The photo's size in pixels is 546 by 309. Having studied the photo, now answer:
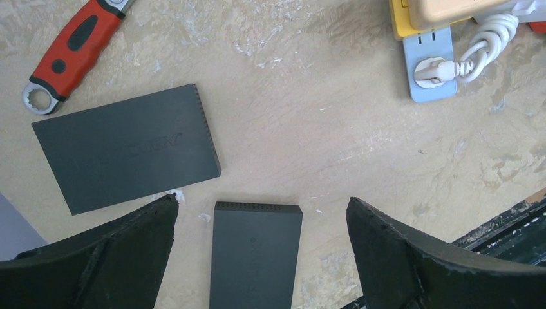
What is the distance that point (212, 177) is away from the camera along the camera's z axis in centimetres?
29.4

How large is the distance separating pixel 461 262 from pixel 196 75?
0.286m

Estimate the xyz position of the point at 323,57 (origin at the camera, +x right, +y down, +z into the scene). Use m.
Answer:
(0.051, -0.110, 0.306)

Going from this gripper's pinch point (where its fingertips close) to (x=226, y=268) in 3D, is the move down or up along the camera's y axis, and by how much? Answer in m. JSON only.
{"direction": "down", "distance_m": 0.104}

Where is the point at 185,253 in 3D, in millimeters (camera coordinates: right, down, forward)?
(-112, 118, 334)

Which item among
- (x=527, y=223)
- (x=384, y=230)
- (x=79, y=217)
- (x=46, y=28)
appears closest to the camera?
(x=384, y=230)

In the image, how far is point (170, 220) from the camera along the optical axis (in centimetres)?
13.6

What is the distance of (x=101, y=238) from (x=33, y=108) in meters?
0.275

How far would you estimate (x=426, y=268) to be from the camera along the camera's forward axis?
0.073 meters

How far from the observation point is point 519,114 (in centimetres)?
34.8

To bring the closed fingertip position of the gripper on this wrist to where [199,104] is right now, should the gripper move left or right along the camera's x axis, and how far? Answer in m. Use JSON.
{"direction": "left", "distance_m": 0.071}

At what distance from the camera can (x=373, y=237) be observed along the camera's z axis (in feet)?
0.360

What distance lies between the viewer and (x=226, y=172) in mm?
320

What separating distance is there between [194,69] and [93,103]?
0.365 feet

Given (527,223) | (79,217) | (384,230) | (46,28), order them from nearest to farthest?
1. (384,230)
2. (46,28)
3. (79,217)
4. (527,223)

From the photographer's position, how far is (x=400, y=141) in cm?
33.7

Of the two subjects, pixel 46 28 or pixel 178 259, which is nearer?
pixel 46 28

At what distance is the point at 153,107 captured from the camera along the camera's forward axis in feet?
0.894

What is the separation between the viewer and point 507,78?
336 mm

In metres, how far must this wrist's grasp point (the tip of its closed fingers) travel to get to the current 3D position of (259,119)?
0.177

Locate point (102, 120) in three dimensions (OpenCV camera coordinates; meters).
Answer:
(-0.171, -0.035, 0.269)

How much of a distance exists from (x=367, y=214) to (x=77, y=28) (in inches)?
12.00

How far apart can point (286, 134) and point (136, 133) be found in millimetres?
158

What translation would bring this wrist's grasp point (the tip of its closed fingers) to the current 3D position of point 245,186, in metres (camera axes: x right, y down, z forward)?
(-0.029, 0.010, 0.178)

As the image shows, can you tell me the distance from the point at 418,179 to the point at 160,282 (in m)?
0.324

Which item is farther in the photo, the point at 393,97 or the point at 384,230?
the point at 393,97

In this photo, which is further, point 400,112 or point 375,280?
point 400,112
